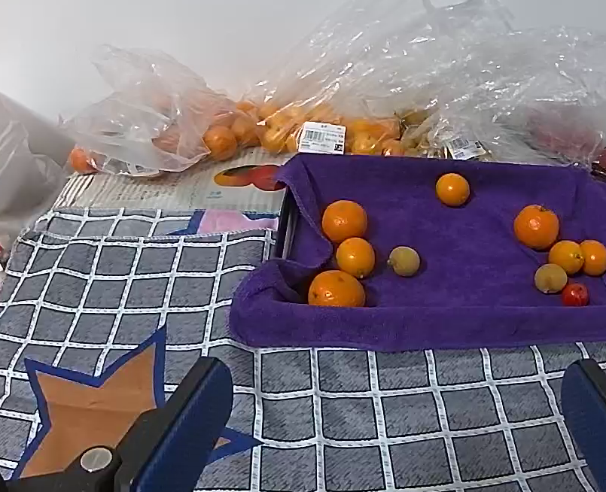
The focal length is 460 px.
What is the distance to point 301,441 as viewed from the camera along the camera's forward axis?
0.280 m

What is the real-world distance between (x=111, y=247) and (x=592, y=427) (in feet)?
1.388

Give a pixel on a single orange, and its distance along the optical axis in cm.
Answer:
(452,189), 43.7 cm

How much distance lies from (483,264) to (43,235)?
0.436 m

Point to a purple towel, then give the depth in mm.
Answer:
(449,325), 312 mm

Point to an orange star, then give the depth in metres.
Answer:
[95, 414], 0.292 metres

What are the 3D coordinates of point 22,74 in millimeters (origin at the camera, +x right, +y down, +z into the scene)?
(-430, -243, 562)

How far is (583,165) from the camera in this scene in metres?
0.453

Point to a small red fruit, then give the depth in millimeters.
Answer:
(574, 294), 332 millimeters

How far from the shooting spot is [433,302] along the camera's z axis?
1.174ft

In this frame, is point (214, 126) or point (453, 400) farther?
point (214, 126)

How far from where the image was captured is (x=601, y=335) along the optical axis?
0.309 meters

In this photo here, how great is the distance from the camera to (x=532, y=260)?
0.385 metres

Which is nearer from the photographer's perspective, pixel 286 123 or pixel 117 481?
pixel 117 481

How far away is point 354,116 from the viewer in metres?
0.517

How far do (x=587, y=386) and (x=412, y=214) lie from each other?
365 mm

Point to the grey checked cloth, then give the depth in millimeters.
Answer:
[405,466], 260 millimeters

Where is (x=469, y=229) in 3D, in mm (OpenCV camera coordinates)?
(158, -15, 422)

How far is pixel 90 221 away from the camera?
45.1 cm

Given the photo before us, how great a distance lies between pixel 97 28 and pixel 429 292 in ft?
1.729

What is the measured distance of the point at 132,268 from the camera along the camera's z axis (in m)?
0.406

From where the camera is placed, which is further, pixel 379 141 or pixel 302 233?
pixel 379 141
